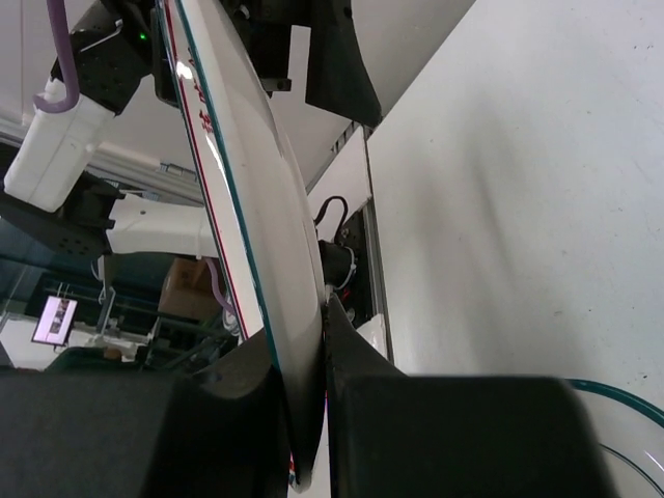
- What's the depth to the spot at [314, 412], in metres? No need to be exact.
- 0.10 metres
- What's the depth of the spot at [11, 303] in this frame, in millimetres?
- 3337 millimetres
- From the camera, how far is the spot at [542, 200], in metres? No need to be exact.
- 0.35 metres
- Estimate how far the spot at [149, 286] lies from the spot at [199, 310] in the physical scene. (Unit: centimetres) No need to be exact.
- 60 centimetres
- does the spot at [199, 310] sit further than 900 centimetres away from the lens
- No
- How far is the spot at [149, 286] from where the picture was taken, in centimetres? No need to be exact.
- 403 centimetres
